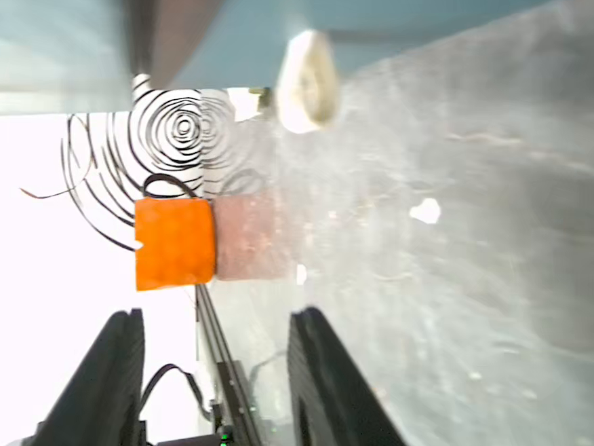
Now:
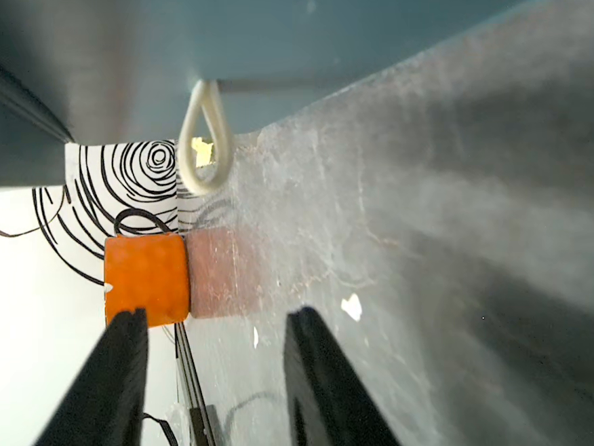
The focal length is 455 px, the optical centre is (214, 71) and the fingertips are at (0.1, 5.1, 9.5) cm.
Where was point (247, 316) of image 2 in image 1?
[292, 257]
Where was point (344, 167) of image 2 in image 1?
[423, 80]
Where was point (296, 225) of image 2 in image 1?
[359, 151]
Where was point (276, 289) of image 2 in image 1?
[330, 220]
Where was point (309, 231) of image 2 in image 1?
[375, 153]
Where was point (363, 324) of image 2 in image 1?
[439, 224]
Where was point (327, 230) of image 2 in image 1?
[399, 146]
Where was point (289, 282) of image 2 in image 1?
[347, 209]
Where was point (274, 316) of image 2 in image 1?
[326, 249]
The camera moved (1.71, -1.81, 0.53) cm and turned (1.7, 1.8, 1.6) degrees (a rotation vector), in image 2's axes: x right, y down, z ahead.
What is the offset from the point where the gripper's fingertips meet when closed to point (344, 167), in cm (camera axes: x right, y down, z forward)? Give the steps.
In image 1: (423, 80)
Lens distortion: small
Corrected for the turn = (423, 80) rotated by (-1.7, -1.8, -1.6) degrees = (406, 88)
Parallax in y = 88 - 167 = -79 px
Pixels from centre = 88 - 71 = 17 px
Depth = (focal length × move down - pixels from centre × move ahead) / parallax = (455 × (-1.81) - 17 × 0.53) / (-79) = (-823.55 - 9.01) / (-79) = -832.56 / (-79) = 10.5 cm
Right of the camera = (x - centre x) × depth / focal length = (344 - 214) × 10.5 / 455 = 3.0 cm
Down from the camera = (y - centre y) × depth / focal length = (167 - 71) × 10.5 / 455 = 2.2 cm
From the fingertips = (right, down, depth) - fingertips = (3.0, 2.2, 10.5) - (0.1, 5.1, 9.5) = (2.9, -2.9, 1.0) cm
Is that point where the fingertips would close? no
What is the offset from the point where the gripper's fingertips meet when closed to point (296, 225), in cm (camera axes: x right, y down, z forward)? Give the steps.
In image 1: (359, 151)
Lens distortion: small, but non-square pixels can throw off triangulation
Depth ≈ 14.3 cm
Right of the camera ≈ 2.6 cm
Down from the camera ≈ 4.5 cm
From the fingertips = (right, down, depth) - fingertips = (2.6, 4.5, 14.3) - (0.1, 5.1, 9.5) = (2.5, -0.6, 4.8) cm
Is that point where the fingertips would close? no
